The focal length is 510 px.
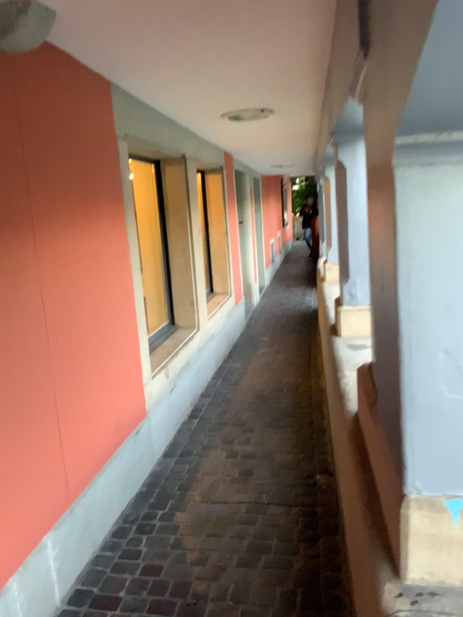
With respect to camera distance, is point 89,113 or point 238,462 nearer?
point 89,113

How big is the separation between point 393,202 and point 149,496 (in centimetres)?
223

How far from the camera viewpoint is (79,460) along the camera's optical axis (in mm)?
2168

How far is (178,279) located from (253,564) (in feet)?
8.08

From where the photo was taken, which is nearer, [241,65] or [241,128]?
[241,65]

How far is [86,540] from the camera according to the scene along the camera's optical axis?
2.20 m

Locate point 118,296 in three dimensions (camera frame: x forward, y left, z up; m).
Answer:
(2.65, 0.58, 0.03)

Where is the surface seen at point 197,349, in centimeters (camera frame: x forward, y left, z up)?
(425, 27, -40)

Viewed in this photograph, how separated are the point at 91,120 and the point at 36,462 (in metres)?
1.52

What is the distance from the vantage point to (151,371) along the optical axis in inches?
133

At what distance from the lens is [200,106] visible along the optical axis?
315 cm

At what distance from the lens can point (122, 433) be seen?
2.68 meters

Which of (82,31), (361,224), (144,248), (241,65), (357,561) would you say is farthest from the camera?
(144,248)

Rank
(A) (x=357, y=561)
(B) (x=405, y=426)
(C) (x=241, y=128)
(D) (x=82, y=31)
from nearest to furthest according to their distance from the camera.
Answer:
(B) (x=405, y=426), (A) (x=357, y=561), (D) (x=82, y=31), (C) (x=241, y=128)

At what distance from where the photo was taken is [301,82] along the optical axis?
104 inches

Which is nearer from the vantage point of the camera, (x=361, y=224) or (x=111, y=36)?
(x=111, y=36)

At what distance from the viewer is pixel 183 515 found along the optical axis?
249 cm

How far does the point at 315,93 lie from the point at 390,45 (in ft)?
7.71

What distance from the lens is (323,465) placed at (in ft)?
9.52

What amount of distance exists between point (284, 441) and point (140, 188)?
77.4 inches

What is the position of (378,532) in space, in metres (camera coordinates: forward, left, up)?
(1.25, -0.36, -0.56)

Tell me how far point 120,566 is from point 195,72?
2.24 meters

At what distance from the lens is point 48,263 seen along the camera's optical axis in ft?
6.41
